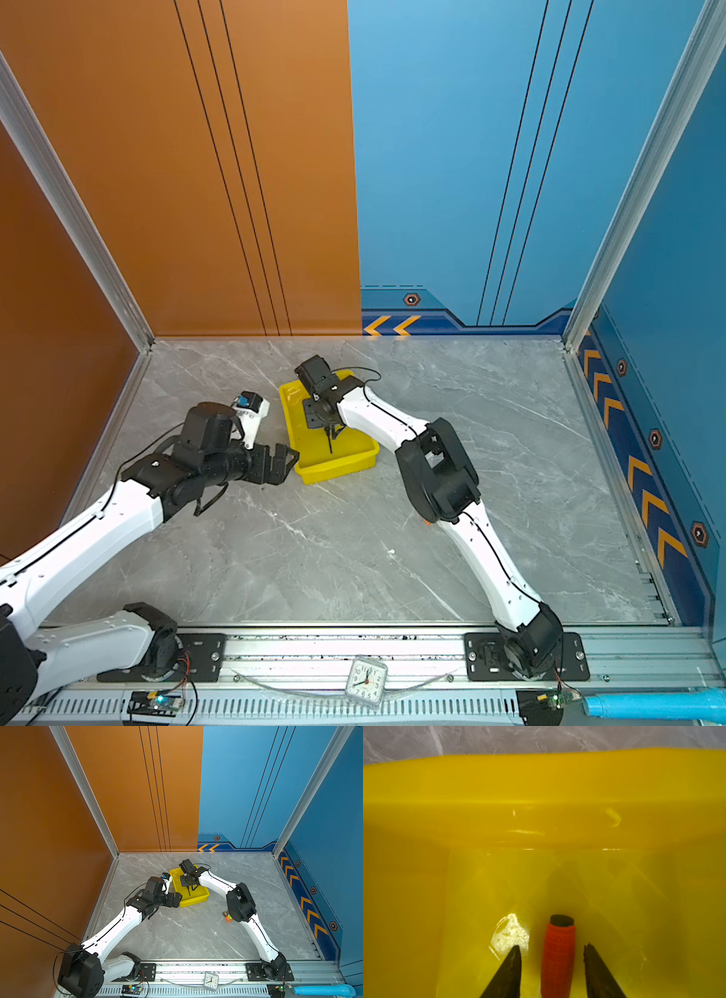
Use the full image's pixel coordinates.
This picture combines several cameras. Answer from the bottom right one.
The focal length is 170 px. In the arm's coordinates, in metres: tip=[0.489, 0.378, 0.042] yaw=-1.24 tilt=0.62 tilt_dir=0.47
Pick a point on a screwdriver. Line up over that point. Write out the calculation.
Screwdriver: pixel (558, 962)
Where the gripper would land: (552, 954)
Error right in the image ≈ 0.003 m
Error up in the image ≈ -0.003 m
Image right, in the arm's axes = (cos(yaw), sin(yaw)) = (cos(-1.24), sin(-1.24)) = (0.325, -0.946)
Image up, in the arm's axes = (-sin(yaw), cos(yaw)) = (0.946, 0.325)
Move = error right × image right + error up × image up = 0.003 × (0.325, -0.946) + (-0.003) × (0.946, 0.325) = (-0.002, -0.004) m
New position = tip + move = (0.489, 0.378) + (-0.002, -0.004) = (0.487, 0.374) m
Length of the move = √((-0.002)² + (-0.004)²) = 0.004 m
Lined up to begin with (within 0.02 m)? 0.004 < 0.02, so yes
